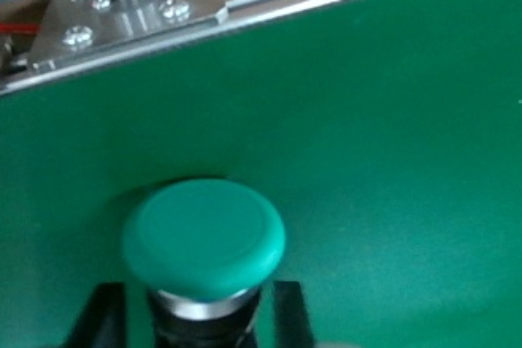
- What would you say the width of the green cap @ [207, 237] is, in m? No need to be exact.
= 0.04
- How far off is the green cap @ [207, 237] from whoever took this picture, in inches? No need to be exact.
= 6
